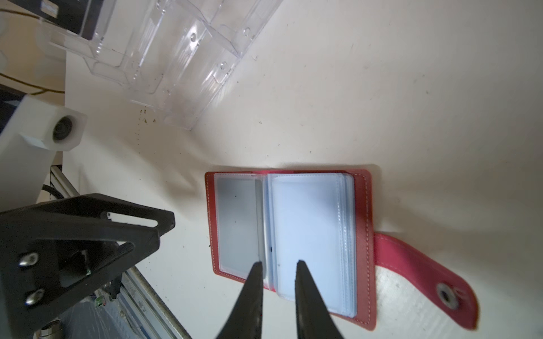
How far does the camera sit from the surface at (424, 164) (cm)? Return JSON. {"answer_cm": 11.2}
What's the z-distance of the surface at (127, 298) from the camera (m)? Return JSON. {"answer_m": 0.329}
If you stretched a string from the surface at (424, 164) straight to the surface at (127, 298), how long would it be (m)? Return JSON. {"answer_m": 0.461}
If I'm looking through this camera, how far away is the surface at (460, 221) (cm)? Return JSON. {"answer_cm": 10.7}
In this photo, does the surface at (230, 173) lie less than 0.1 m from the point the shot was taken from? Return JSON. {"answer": false}
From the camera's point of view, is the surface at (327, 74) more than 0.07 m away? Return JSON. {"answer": true}
